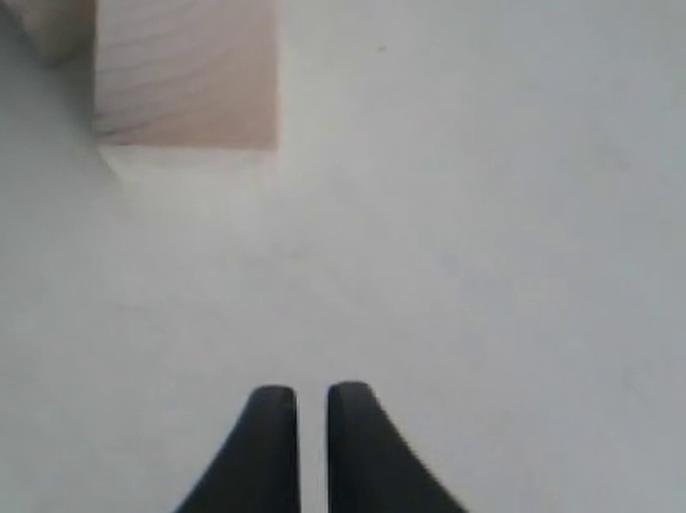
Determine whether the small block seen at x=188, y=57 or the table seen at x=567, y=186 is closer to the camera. small block
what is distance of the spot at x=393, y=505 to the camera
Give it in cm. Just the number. 8.6
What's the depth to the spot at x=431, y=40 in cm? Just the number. 21.7
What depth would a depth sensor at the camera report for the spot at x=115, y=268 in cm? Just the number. 20.2
